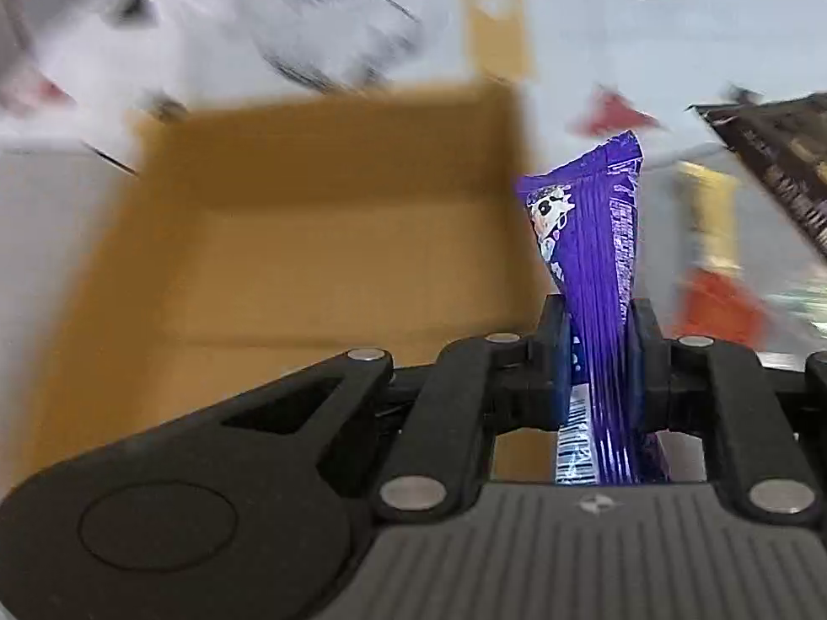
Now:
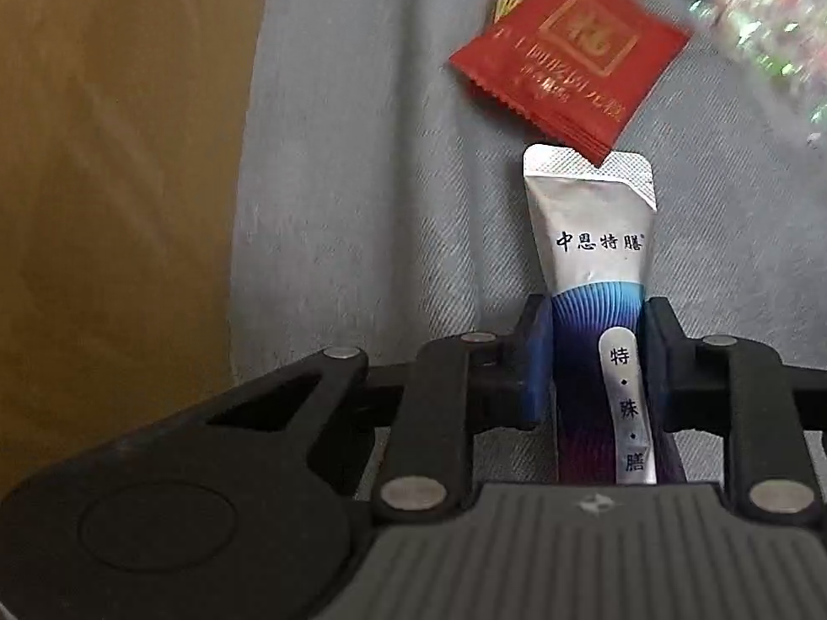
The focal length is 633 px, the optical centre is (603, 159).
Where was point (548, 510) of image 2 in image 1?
on the gripper
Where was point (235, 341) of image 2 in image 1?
hidden
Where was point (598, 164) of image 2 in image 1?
hidden
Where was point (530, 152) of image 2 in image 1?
hidden
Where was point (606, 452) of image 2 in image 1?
hidden
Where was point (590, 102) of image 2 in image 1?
hidden
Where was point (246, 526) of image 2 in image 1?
on the gripper
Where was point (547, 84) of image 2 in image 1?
hidden
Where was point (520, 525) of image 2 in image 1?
on the gripper
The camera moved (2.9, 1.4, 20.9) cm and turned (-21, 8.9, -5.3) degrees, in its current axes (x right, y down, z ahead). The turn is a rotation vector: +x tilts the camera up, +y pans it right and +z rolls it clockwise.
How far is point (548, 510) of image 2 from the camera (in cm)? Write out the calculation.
Same point in image 1: it moves with the camera, so can't triangulate
Depth ~ 5.8 cm
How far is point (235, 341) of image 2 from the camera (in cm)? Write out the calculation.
Same point in image 1: hidden, so can't triangulate
Depth ~ 15.3 cm
